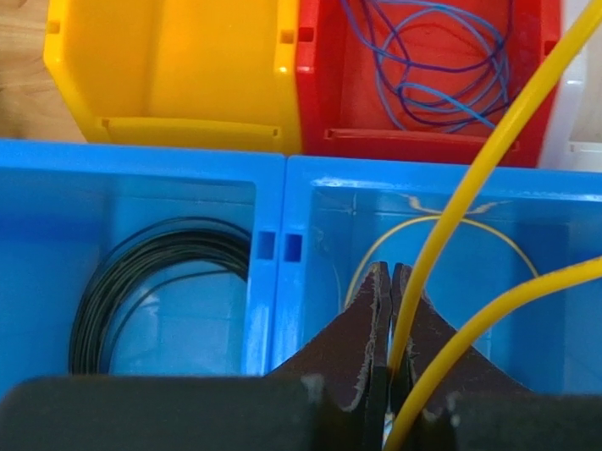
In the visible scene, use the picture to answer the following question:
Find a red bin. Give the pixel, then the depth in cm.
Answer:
[313,41], 25.2 cm

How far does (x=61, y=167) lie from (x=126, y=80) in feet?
0.35

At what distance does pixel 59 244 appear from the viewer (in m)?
0.32

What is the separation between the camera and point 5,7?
380 millimetres

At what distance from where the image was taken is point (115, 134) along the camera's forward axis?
1.028 feet

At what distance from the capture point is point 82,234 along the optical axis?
33.9 cm

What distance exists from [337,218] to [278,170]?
5.9cm

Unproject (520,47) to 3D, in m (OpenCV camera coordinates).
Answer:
(0.115, -0.094, 0.273)

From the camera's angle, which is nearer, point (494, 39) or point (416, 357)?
point (416, 357)

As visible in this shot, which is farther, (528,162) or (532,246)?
(532,246)

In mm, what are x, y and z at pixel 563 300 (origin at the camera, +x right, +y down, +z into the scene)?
(138, 40, 273)

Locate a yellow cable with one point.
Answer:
(511, 119)

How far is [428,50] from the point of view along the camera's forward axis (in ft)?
1.04

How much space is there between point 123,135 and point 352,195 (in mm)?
146

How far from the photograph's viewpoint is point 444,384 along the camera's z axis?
2.84 inches

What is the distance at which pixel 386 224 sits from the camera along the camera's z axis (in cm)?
31.7

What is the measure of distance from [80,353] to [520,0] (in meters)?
0.32

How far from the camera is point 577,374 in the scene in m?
0.25

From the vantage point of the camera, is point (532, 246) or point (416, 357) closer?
point (416, 357)
